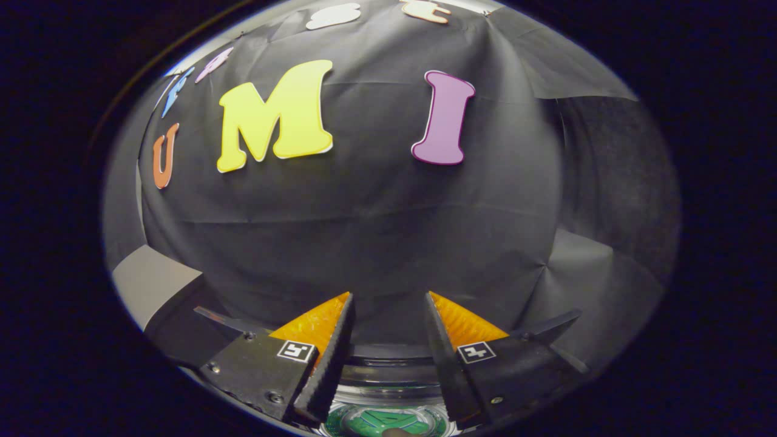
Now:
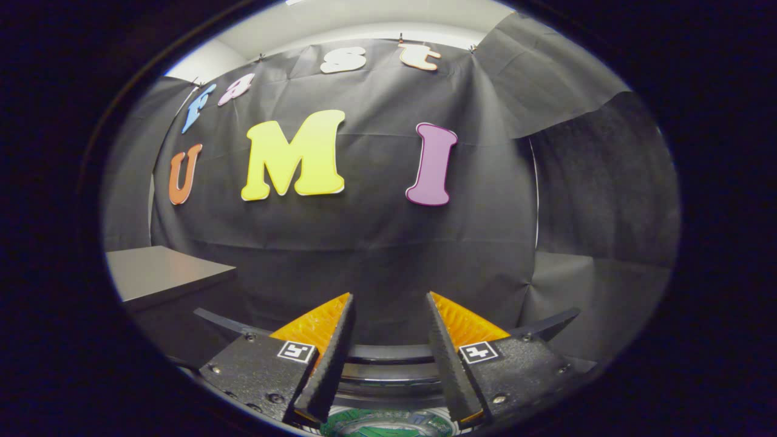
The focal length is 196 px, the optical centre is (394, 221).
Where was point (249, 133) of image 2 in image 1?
[221, 100]
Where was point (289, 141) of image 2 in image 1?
[265, 99]
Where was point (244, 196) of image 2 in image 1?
[220, 168]
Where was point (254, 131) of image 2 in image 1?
[227, 97]
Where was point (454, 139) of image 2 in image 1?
[471, 91]
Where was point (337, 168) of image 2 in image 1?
[323, 123]
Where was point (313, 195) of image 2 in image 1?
[296, 157]
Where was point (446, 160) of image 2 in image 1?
[461, 113]
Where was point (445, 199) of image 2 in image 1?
[459, 157]
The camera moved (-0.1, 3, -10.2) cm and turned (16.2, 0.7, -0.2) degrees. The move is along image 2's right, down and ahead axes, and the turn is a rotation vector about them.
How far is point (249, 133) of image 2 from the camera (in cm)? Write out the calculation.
Same point in image 1: (221, 100)
Lens distortion: too large to triangulate
Depth by eye ~ 48.0 cm
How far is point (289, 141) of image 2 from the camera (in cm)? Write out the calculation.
Same point in image 1: (265, 99)
Lens distortion: too large to triangulate
Depth by eye ~ 50.0 cm
